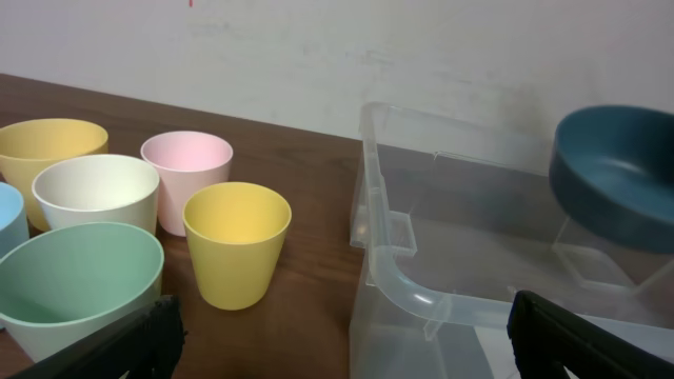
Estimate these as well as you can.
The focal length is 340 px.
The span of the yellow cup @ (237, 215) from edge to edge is 71 mm.
